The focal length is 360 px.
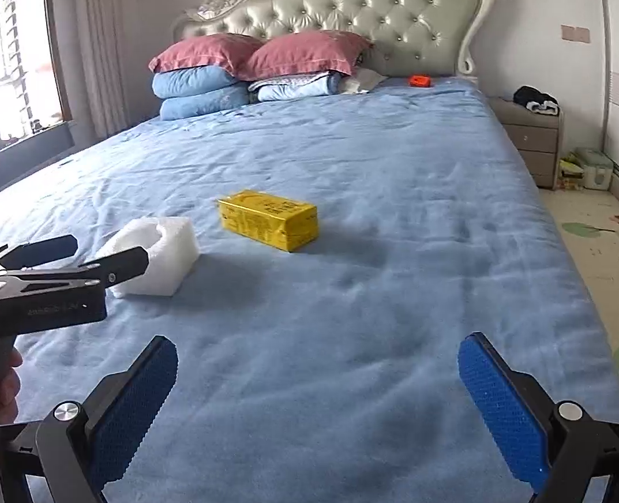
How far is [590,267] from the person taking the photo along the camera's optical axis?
99.2 centimetres

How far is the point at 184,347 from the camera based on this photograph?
0.863ft

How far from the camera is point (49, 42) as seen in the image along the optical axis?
1.560 meters

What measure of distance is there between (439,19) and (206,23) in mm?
1517

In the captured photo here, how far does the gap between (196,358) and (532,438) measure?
0.776ft

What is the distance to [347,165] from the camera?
2.004 ft

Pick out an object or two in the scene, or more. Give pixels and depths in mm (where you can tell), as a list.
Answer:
- yellow carton [267, 218]: 371 mm
- nightstand [534, 140]: 1465 mm
- foam block [155, 255]

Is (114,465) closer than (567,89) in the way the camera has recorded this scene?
Yes

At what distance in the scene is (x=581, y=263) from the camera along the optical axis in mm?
1022

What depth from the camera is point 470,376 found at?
0.341ft

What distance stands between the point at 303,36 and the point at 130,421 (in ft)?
6.079

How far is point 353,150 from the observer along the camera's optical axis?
0.682m

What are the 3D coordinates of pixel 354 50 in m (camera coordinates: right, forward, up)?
(0.219, 1.535, 0.986)

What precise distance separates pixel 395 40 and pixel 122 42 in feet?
6.239

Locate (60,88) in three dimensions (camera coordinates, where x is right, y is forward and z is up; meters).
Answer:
(-1.673, 1.747, 1.066)

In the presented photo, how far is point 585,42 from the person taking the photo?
4.296 ft

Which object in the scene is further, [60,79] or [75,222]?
[60,79]

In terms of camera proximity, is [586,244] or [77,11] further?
[77,11]
